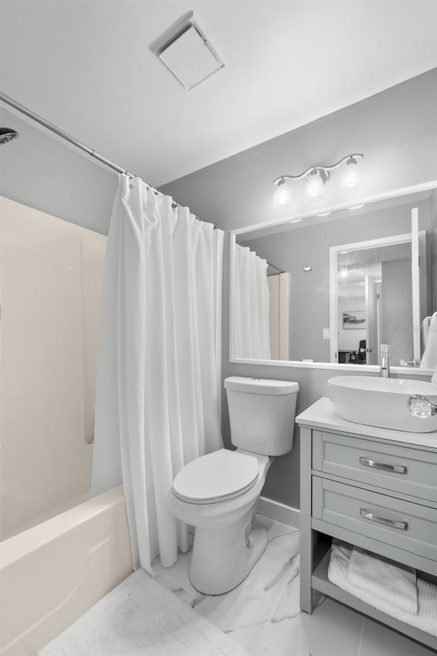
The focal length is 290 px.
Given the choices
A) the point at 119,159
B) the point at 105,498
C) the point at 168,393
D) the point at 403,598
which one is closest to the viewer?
the point at 403,598

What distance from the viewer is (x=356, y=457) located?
1.08m

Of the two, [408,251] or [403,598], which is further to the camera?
[408,251]

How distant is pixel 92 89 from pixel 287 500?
258cm

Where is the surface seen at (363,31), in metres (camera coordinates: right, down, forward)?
(0.63, -1.28, 1.25)

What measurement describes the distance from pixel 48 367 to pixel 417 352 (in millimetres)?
2019

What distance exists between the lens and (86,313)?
193 cm

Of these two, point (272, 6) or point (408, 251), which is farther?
point (408, 251)

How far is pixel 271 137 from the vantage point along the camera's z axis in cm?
187

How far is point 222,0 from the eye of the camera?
1128 millimetres

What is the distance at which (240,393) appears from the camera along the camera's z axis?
1.69m

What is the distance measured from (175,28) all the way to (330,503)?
6.75 ft

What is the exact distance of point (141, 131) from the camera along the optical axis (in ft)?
6.04

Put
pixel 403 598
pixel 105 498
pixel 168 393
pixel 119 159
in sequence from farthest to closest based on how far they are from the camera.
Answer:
pixel 119 159 → pixel 168 393 → pixel 105 498 → pixel 403 598

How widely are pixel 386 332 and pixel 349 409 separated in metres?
0.57

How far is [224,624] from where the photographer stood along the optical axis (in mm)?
1145

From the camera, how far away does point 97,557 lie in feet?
3.99

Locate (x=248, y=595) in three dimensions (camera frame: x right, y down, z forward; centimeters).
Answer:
(13, 118, 127)

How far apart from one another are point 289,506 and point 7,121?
2.83 m

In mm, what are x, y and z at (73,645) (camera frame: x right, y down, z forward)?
(-527, 1152, 1047)

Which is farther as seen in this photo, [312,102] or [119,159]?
[119,159]

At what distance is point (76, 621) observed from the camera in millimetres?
1132

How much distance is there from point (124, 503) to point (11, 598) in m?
0.46
